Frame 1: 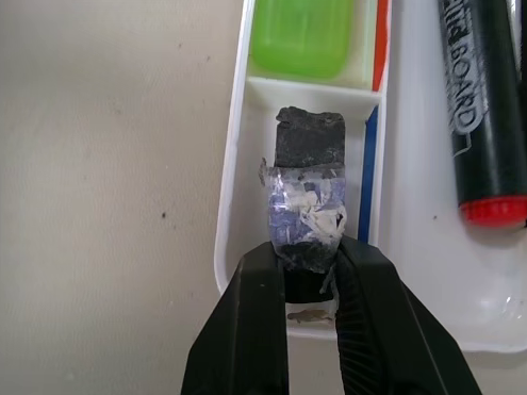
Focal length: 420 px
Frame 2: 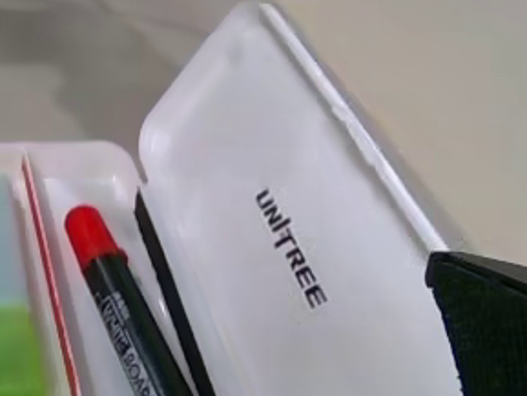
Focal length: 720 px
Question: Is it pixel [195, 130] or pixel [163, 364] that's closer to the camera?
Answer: Pixel [163, 364] is closer.

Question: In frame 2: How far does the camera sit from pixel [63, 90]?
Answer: Pixel [63, 90] sits about 385 millimeters away.

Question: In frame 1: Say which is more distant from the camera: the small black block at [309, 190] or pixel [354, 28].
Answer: Pixel [354, 28], it's more distant.

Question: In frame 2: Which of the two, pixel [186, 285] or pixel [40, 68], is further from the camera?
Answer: The farther one is pixel [40, 68].

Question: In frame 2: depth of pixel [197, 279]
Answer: Roughly 283 millimeters.

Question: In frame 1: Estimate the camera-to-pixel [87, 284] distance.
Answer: I'd say 115 millimeters.

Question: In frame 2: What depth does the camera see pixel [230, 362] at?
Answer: Roughly 260 millimeters.

